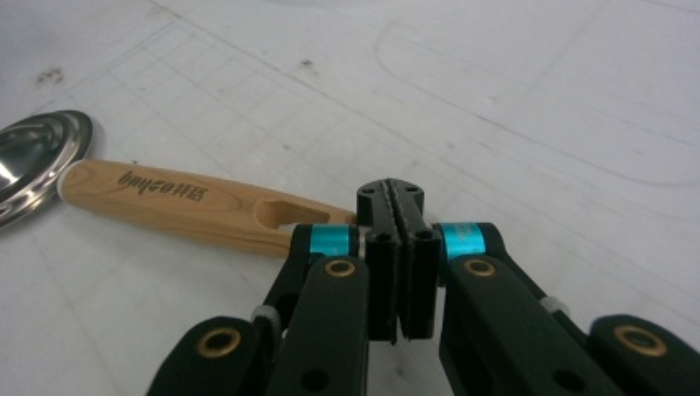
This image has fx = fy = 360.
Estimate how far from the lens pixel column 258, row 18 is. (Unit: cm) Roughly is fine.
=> Roughly 20 cm from the viewpoint.
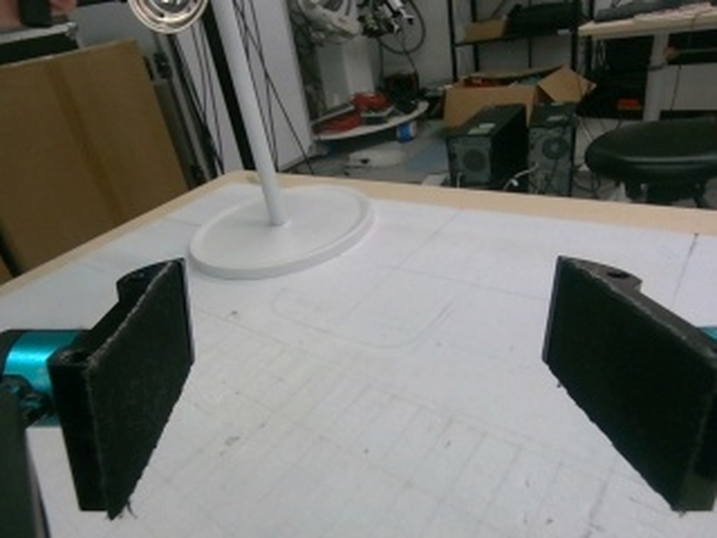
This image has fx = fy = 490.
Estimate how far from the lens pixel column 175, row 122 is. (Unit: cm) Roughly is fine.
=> Roughly 211 cm from the viewpoint.
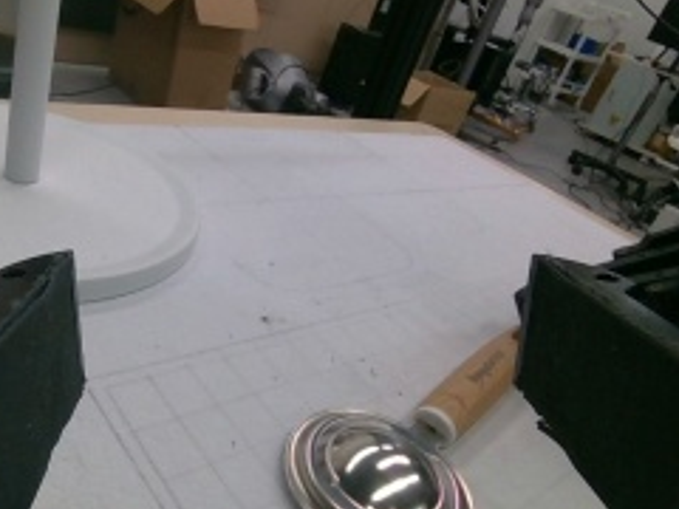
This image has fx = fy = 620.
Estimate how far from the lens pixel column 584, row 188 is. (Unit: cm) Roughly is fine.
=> Roughly 352 cm from the viewpoint.
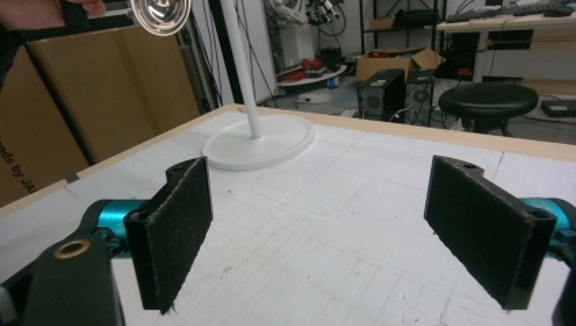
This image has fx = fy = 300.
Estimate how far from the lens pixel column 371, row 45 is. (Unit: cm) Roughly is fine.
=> Roughly 330 cm from the viewpoint.
